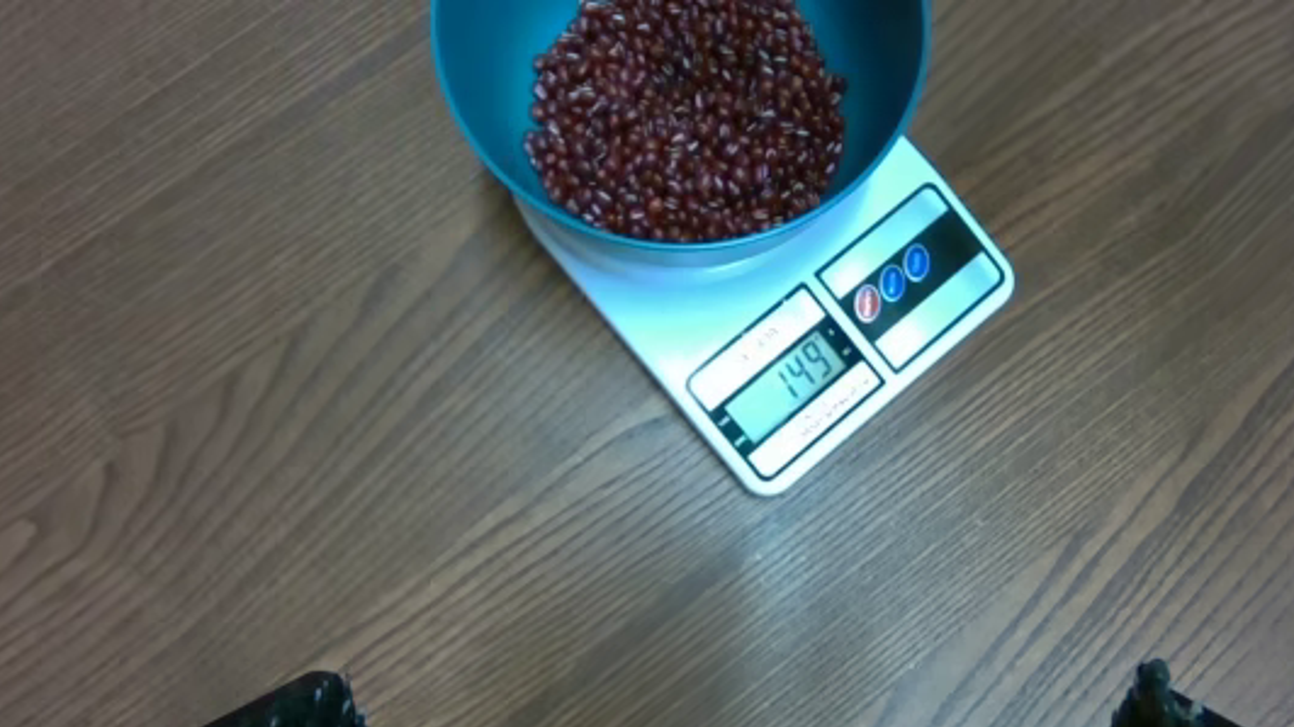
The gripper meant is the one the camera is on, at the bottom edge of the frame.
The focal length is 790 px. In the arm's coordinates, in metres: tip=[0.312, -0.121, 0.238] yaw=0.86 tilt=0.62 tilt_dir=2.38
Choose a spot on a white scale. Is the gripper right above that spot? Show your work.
White scale: at (781, 339)
Going straight down, the gripper lands at: (720, 611)
Error right in the picture: about 0.024 m
Error up in the picture: about 0.114 m
Picture right, in the arm's axes = (cos(yaw), sin(yaw)) = (cos(0.86), sin(0.86)) = (0.652, 0.758)
Picture up, in the arm's axes = (-sin(yaw), cos(yaw)) = (-0.758, 0.652)
Move = error right * picture right + error up * picture up = 0.024 * (0.652, 0.758) + 0.114 * (-0.758, 0.652) = (-0.071, 0.093) m
New position = tip + move = (0.312, -0.121) + (-0.071, 0.093) = (0.241, -0.028) m
Distance to move = sqrt((-0.071)^2 + 0.093^2) = 0.117 m
Lined up (within 0.02 m)? 0.117 >= 0.02, so no
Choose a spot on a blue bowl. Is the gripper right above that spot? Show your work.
Blue bowl: at (494, 35)
Going straight down, the gripper lands at: (720, 611)
Error right in the picture: about -0.088 m
Error up in the picture: about 0.213 m
Picture right, in the arm's axes = (cos(yaw), sin(yaw)) = (cos(0.86), sin(0.86)) = (0.652, 0.758)
Picture up, in the arm's axes = (-sin(yaw), cos(yaw)) = (-0.758, 0.652)
Move = error right * picture right + error up * picture up = -0.088 * (0.652, 0.758) + 0.213 * (-0.758, 0.652) = (-0.219, 0.072) m
New position = tip + move = (0.312, -0.121) + (-0.219, 0.072) = (0.093, -0.049) m
Distance to move = sqrt((-0.219)^2 + 0.072^2) = 0.231 m
Lined up (within 0.02 m)? 0.231 >= 0.02, so no
